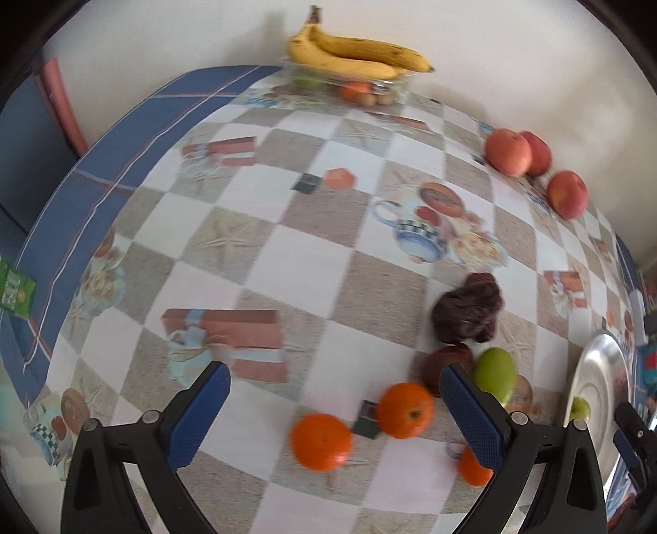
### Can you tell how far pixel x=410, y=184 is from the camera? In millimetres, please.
Depth: 223 mm.

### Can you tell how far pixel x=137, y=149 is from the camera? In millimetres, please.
Depth: 226 mm.

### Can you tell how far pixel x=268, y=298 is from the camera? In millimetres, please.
Depth: 170 mm.

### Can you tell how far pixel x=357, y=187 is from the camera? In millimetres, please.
Depth: 214 mm.

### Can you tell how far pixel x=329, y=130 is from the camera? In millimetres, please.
Depth: 244 mm.

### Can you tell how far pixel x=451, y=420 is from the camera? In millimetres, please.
Depth: 148 mm.

